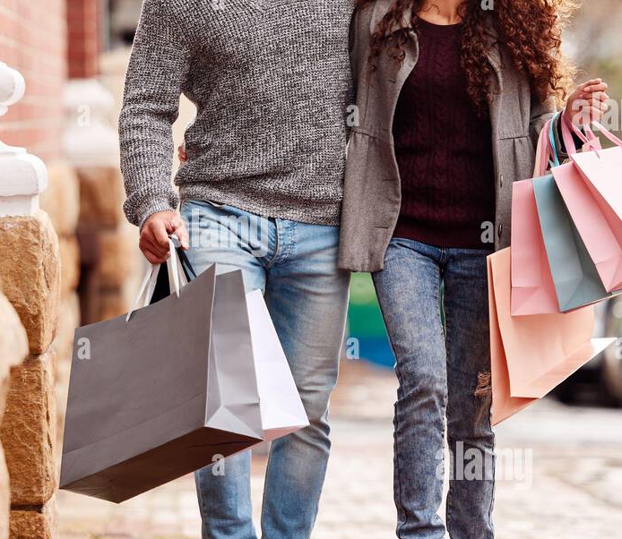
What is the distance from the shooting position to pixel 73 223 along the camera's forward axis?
18.4 meters

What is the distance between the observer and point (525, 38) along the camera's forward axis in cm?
846

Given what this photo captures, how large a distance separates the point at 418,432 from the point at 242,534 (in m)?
0.54

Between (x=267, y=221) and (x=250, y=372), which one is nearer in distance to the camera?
(x=250, y=372)

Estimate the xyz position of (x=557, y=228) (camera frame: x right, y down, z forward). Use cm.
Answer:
(61, -10, 808)

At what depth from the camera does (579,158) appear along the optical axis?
8.05 metres

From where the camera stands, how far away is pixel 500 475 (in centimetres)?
1952

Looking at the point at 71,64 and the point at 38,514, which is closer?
the point at 38,514

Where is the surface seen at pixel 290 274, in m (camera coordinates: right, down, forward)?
(-0.05, 0.01, 8.57)

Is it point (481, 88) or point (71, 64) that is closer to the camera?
point (481, 88)

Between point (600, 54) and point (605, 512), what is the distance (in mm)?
62031

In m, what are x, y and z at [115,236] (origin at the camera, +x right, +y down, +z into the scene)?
(-1.28, -0.21, 21.13)

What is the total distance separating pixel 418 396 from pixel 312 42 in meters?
0.98

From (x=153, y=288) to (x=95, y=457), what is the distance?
0.79 metres

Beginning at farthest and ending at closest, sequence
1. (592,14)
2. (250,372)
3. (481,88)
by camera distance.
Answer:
1. (592,14)
2. (481,88)
3. (250,372)

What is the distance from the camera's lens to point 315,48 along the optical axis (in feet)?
28.2

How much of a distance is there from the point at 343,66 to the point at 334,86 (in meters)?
0.08

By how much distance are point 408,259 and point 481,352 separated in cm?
36

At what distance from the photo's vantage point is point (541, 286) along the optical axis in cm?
811

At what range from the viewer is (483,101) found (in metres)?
8.42

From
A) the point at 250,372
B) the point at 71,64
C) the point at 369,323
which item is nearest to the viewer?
the point at 250,372

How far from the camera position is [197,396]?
6949mm

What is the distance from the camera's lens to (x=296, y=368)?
8588mm
